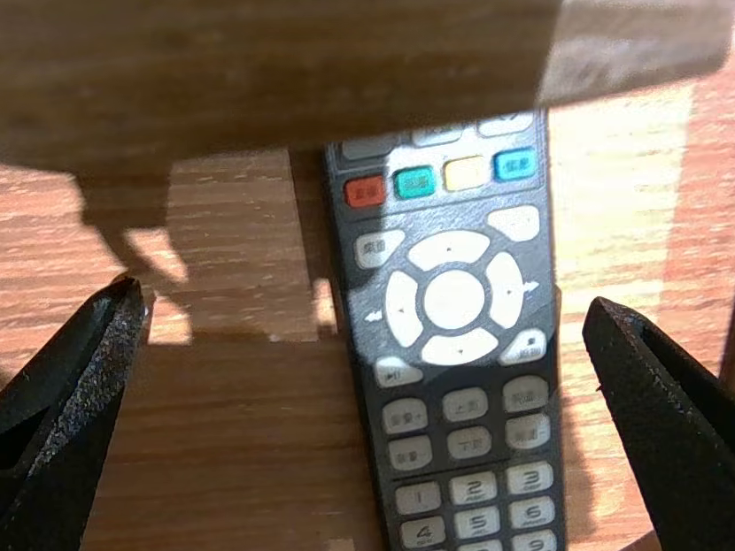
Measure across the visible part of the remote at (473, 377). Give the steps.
Physical span ≈ 4.7 cm
Endpoints: (357, 386), (557, 372)
Span in the image = √((557 - 357)² + (386 - 372)²) = 200 px
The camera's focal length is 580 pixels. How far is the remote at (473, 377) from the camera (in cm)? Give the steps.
Depth = focal length · physical span / span in the image = 580 · 4.7 / 200 = 13.6 cm
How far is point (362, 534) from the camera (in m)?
0.173
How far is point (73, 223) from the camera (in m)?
0.140
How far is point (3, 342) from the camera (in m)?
0.149
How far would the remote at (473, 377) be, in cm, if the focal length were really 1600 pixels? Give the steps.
Depth = focal length · physical span / span in the image = 1600 · 4.7 / 200 = 37.6 cm
